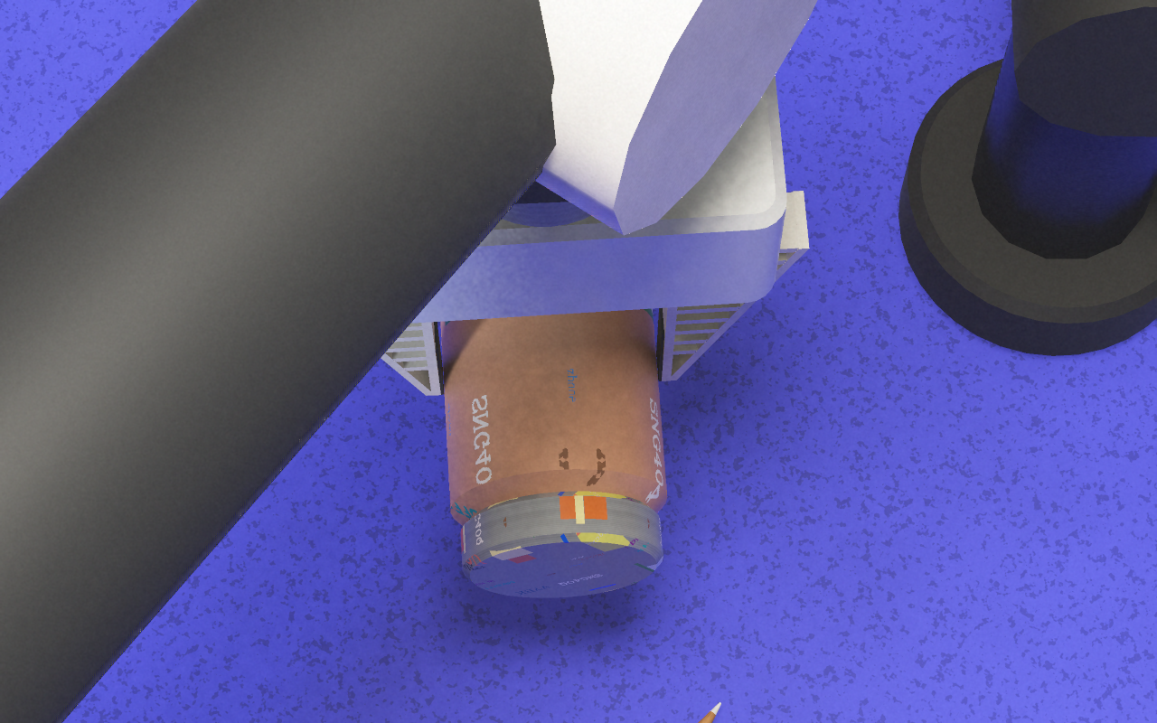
Guess how far the jar at pixel <555, 451> is from the lens.
Answer: 34.7 inches or so.
camera to the point at <380, 140> distance pls
Answer: It's about 23.3 inches away.
Nearer to camera: the point at <1023, 577>, or the point at <674, 229>?
Answer: The nearer one is the point at <674, 229>.
How far does the point at <1079, 319> lie from the point of view of this shot?
Answer: The camera is 41.1 inches from the point at <1079, 319>.
What is the distance between the camera and the point at <661, 389>?
Answer: 41.9 inches, roughly.
the depth at the point at <441, 408>?
Answer: Somewhere near 41.8 inches.
Judging from the image, how far is the jar at pixel <555, 451> from the point at <108, 62>?
Answer: Just about 12.2 inches.
what depth is the point at <108, 62> at
Answer: It's roughly 43.8 inches from the lens.
